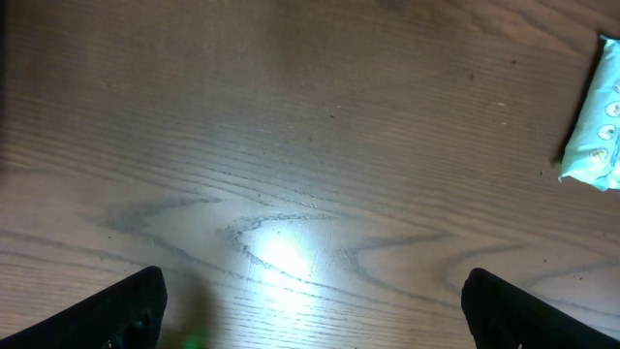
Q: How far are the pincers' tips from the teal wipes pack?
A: 31.1 cm.
